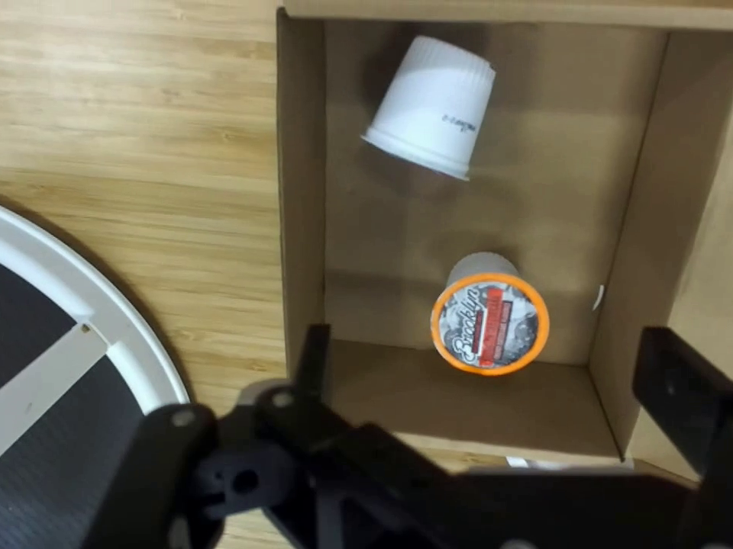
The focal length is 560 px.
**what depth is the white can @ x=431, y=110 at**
20.7 centimeters

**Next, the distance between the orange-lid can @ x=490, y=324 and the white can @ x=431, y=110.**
9.4 centimeters

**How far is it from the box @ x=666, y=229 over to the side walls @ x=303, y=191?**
14.4 centimeters

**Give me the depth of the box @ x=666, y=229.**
21.0 centimeters

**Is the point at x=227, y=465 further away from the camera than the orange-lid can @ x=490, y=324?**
no

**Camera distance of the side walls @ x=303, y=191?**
23.7 centimeters

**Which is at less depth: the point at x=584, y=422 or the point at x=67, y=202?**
the point at x=584, y=422

